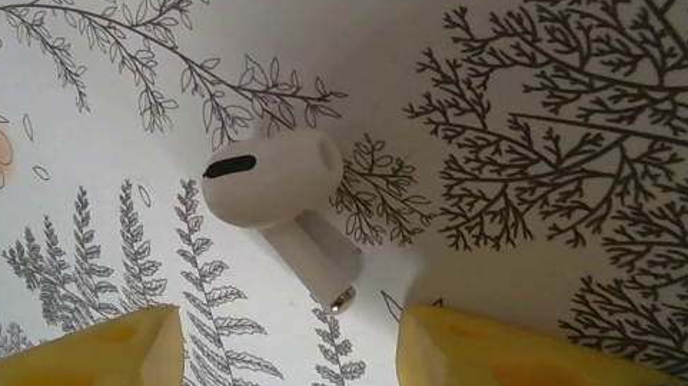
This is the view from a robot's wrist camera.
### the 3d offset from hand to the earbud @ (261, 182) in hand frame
0.5 cm to the left, 2.6 cm up and 0.5 cm forward, gripper frame.

